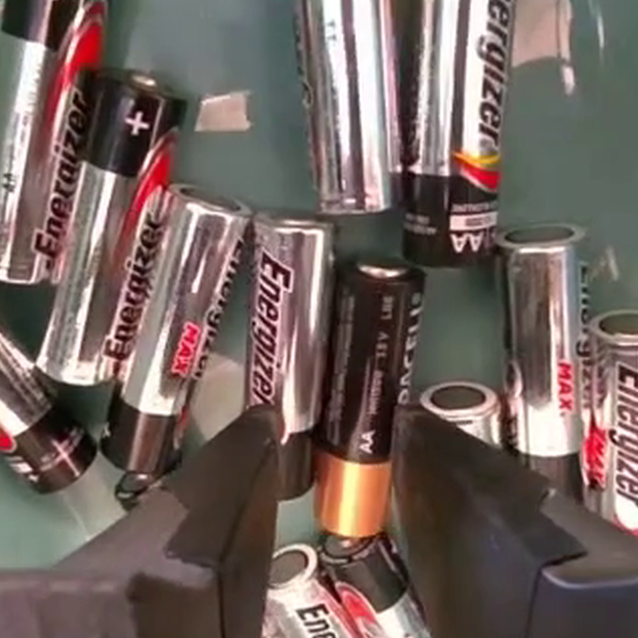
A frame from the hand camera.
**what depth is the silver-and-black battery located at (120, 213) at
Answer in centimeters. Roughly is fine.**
10 centimeters.

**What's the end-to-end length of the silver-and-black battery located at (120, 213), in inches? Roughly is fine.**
2 inches.

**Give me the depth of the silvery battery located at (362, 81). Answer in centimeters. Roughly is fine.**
9 centimeters.

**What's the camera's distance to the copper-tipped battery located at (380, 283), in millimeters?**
98 millimeters.

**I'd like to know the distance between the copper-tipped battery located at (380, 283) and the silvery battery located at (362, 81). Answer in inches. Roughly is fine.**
1 inch.

